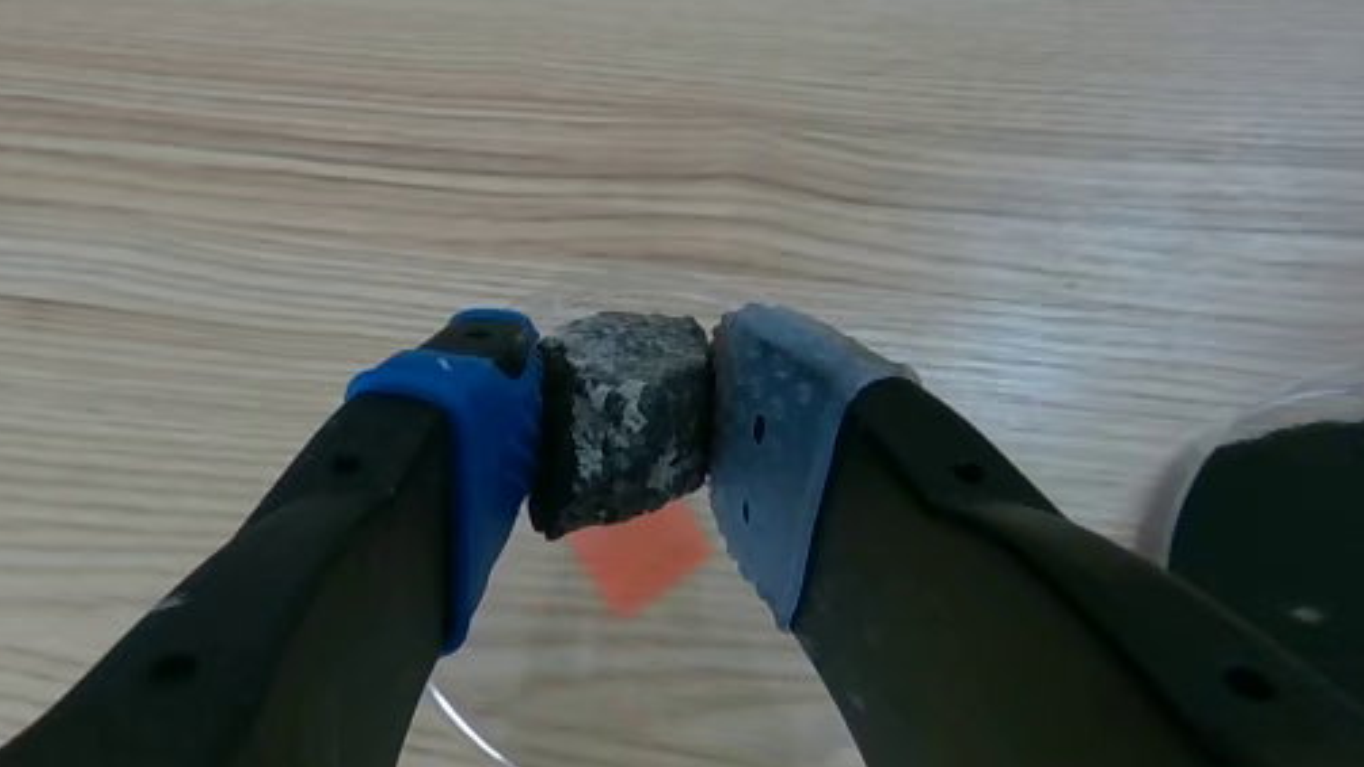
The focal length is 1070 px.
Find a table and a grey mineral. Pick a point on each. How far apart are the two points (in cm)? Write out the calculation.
Table: pixel (196, 12), depth ≈ 24.2 cm
Grey mineral: pixel (625, 426), depth ≈ 13.8 cm
Gap across the image ≈ 12.4 cm
Depth gap = 24.2 − 13.8 = 10.4 cm
Total distance = √(gap across the image² + depth gap²) = √(12.4² + 10.4²) = 16.2 cm
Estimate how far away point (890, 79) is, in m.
0.220
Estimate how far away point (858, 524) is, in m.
0.112
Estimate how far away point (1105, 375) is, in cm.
19.6
